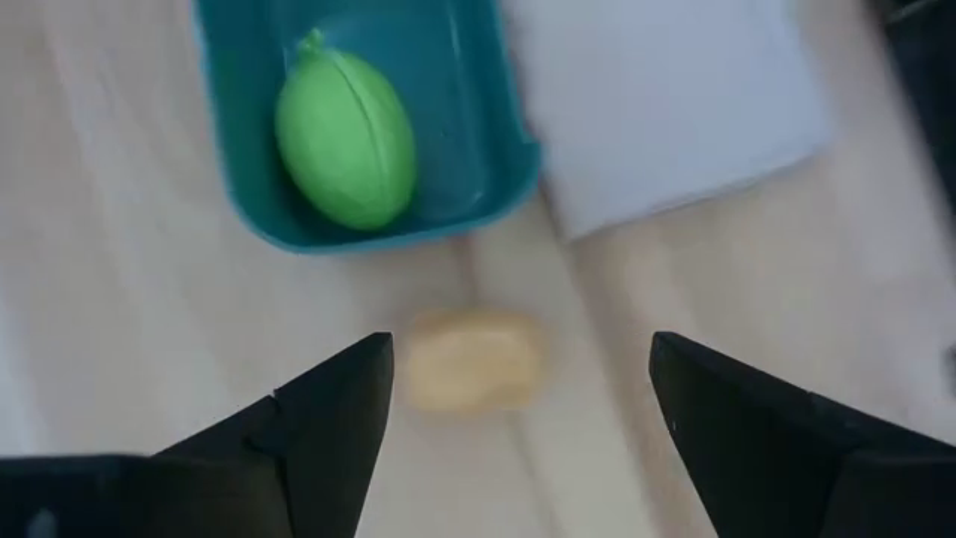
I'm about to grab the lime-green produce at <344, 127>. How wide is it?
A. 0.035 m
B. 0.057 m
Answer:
B. 0.057 m
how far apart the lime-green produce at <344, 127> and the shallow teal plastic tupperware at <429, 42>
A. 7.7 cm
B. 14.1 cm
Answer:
A. 7.7 cm
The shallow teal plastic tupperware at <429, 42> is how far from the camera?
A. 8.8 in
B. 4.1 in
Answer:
A. 8.8 in
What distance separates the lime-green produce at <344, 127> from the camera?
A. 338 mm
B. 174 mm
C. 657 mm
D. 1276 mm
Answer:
B. 174 mm
